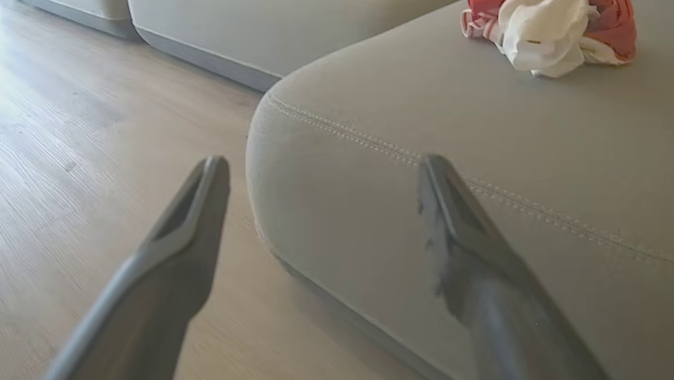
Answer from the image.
is point <408, 343> further away than 36 inches from cam
A. No
B. Yes
A

is point <593, 99> further away than 7.4 inches from cam
A. Yes
B. No
A

is point <39, 129> further away than 70 inches from cam
A. Yes
B. No
B

is point <327, 98> further away than 10 inches from cam
A. No
B. Yes
B

is point <590, 239> further away than 30 inches from cam
A. Yes
B. No
B

